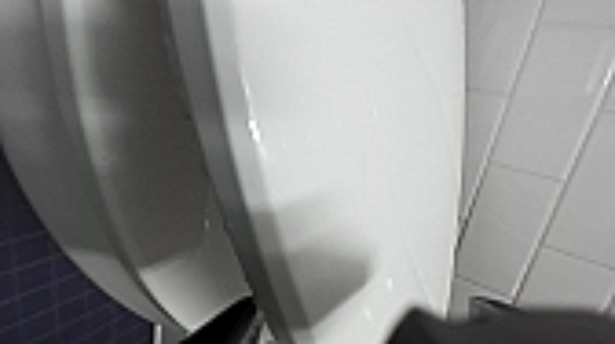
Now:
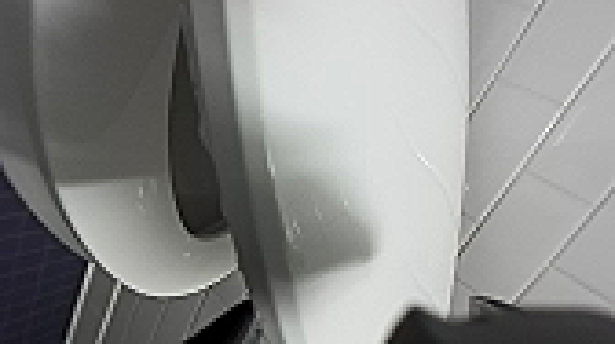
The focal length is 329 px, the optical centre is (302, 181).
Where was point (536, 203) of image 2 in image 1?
out of view
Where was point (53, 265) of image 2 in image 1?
[122, 331]
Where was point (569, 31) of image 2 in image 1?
out of view
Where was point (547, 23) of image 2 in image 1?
out of view
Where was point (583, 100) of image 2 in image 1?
out of view
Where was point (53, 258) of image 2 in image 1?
[120, 324]
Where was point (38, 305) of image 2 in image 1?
out of view
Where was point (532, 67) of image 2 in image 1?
out of view
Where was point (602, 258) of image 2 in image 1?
out of view
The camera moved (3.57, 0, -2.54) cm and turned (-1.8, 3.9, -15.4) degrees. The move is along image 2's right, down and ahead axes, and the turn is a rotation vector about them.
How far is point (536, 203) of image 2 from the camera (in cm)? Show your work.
Same point in image 1: out of view, so can't triangulate
Depth by eye ~ 34.4 cm
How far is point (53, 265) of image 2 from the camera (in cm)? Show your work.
Same point in image 1: (122, 331)
Lens distortion: small
Corrected for the turn = (122, 331) rotated by (1.8, -3.9, 15.4) degrees = (61, 268)
Parallax in x = 61 - 53 = 8 px, too small to triangulate
Depth by eye ~ 73.5 cm
